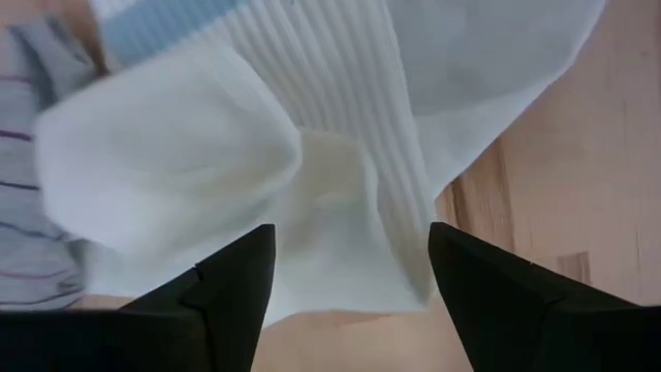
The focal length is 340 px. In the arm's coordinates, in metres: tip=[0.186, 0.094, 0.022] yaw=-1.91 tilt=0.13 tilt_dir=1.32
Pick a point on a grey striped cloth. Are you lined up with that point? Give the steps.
Grey striped cloth: pixel (31, 227)
Going straight down, the gripper lands at: (364, 205)
Error right in the image ≈ -0.152 m
Error up in the image ≈ -0.017 m
Image right, in the arm's axes = (cos(yaw), sin(yaw)) = (cos(-1.91), sin(-1.91)) = (-0.333, -0.943)
Image up, in the arm's axes = (-sin(yaw), cos(yaw)) = (0.943, -0.333)
Move = error right * image right + error up * image up = -0.152 * (-0.333, -0.943) + (-0.017) * (0.943, -0.333) = (0.035, 0.149) m
Goal = tip + move = (0.186, 0.094) + (0.035, 0.149) = (0.221, 0.243) m
Length of the move = sqrt(0.035^2 + 0.149^2) = 0.153 m
Lined up (within 0.02 m)? 0.153 >= 0.02, so no
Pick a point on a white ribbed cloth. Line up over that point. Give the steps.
White ribbed cloth: pixel (341, 135)
Going straight down, the gripper lands at: (364, 205)
Error right in the image ≈ -0.010 m
Error up in the image ≈ 0.027 m
Image right, in the arm's axes = (cos(yaw), sin(yaw)) = (cos(-1.91), sin(-1.91)) = (-0.333, -0.943)
Image up, in the arm's axes = (-sin(yaw), cos(yaw)) = (0.943, -0.333)
Move = error right * image right + error up * image up = -0.010 * (-0.333, -0.943) + 0.027 * (0.943, -0.333) = (0.029, 0.000) m
Goal = tip + move = (0.186, 0.094) + (0.029, 0.000) = (0.215, 0.094) m
Length of the move = sqrt(0.029^2 + 0.000^2) = 0.029 m
Lined up before the move (within 0.02 m)? 0.029 >= 0.02, so no
